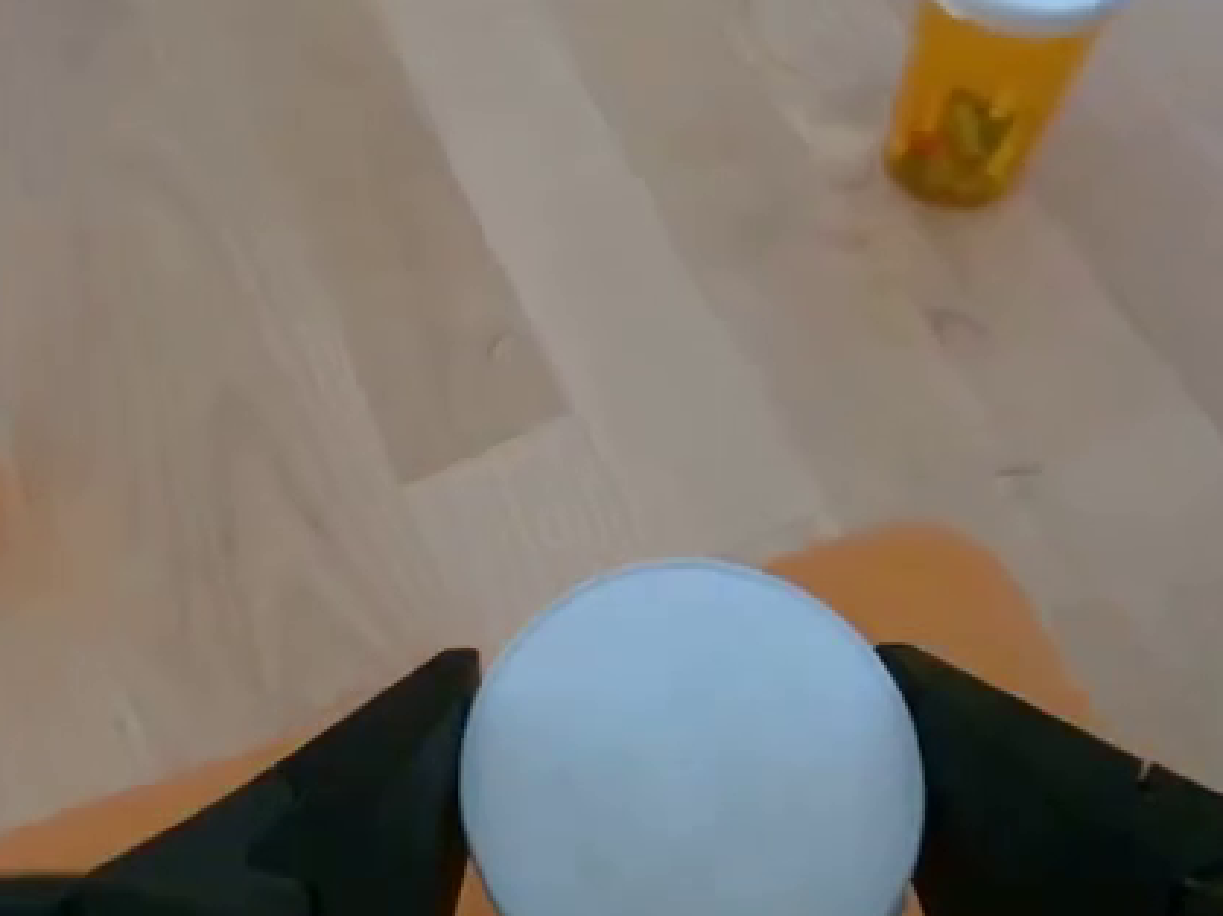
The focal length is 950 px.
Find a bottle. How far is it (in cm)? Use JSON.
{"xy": [696, 786], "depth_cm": 8.8}
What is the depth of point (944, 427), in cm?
23.2
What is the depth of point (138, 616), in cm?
23.0
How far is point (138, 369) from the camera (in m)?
0.26
